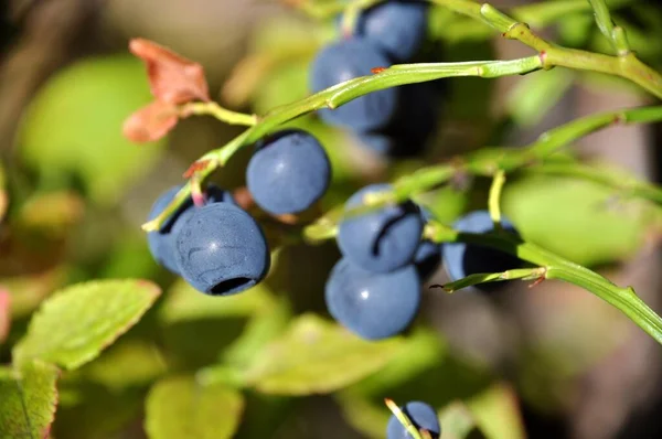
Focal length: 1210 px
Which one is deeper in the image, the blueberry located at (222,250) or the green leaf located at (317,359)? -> the green leaf
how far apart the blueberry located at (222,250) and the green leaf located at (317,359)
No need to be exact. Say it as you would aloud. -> three centimetres
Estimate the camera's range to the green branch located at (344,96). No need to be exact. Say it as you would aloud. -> ten centimetres
